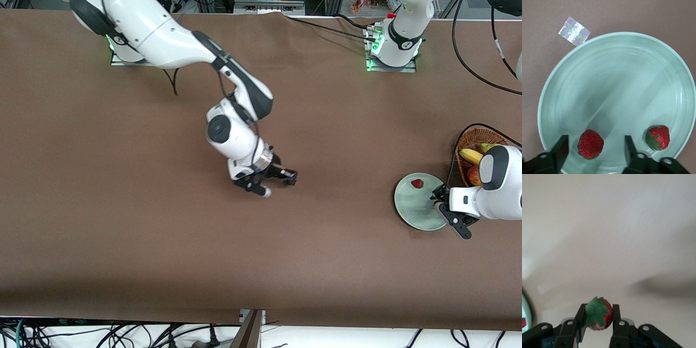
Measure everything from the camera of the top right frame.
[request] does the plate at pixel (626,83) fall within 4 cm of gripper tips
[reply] no
